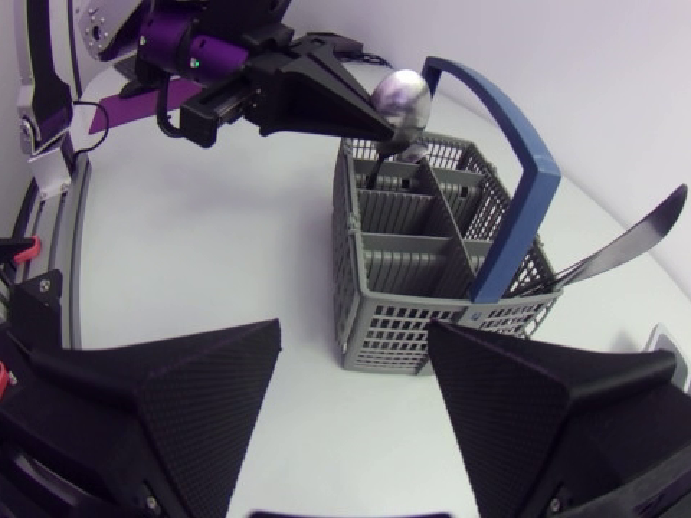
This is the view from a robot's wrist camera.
- what depth is pixel <222, 29> at
- The camera is 15.2 cm from pixel <222, 29>.
- what is the distance from camera to pixel <128, 114> minus the distance to pixel <626, 121>
- It's 11.9 cm deeper.
- Work out how far pixel <592, 108> is from the camera's viewpoint.
- Pixel <592, 108> sits about 49.4 cm away.
- For pixel <393, 350> and pixel <151, 114>, whose distance to the camera is larger?
- Farther: pixel <151, 114>
- Straight-line distance, pixel <222, 29> to pixel <151, 114>?
- 55.3 cm or so.
- What's the z-distance of pixel <398, 256> from the camera?
- About 23.9 cm.
